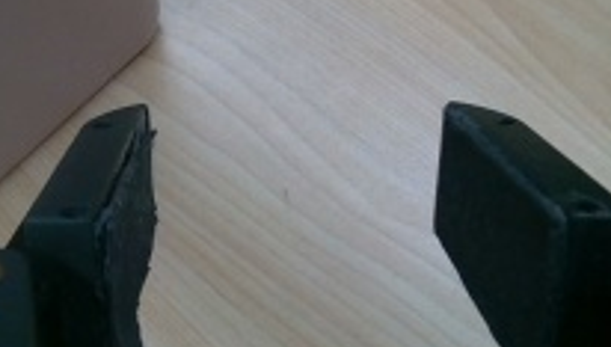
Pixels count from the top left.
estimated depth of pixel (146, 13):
254 mm
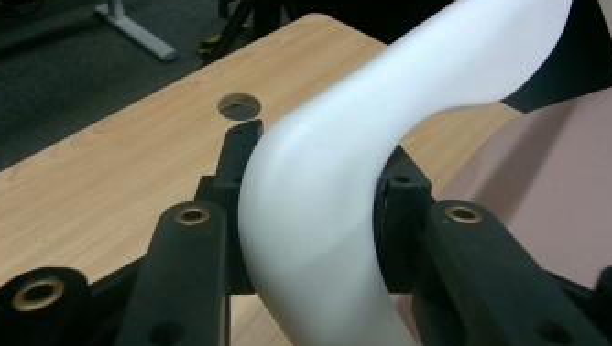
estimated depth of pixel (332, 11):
1271 mm
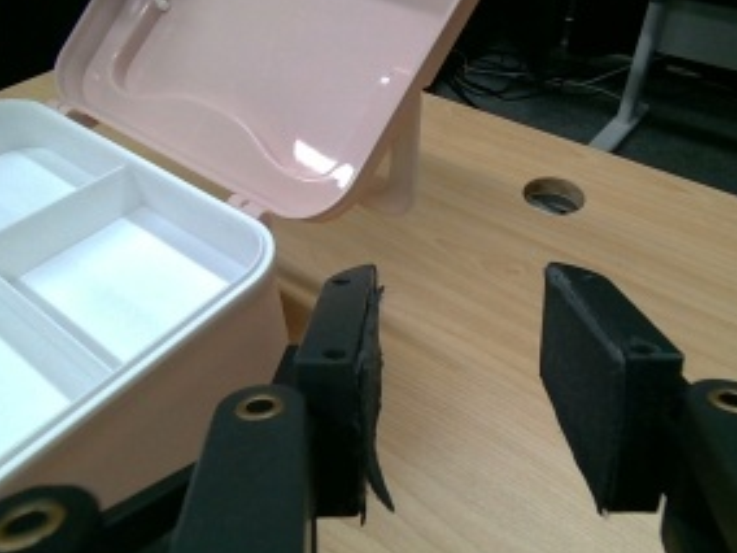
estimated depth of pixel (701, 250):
394 mm
